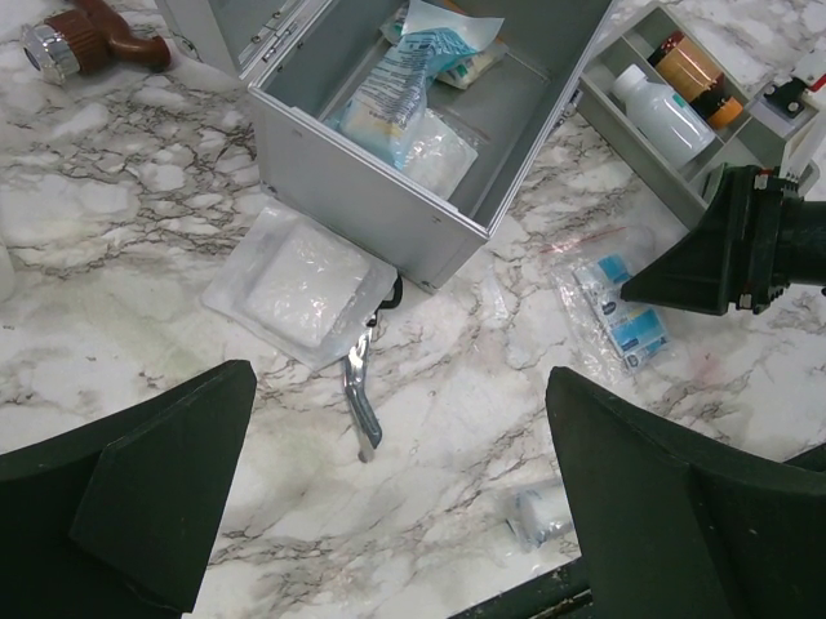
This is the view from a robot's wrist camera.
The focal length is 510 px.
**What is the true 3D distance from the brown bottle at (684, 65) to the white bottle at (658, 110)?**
about 2.6 in

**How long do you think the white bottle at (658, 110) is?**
about 3.9 in

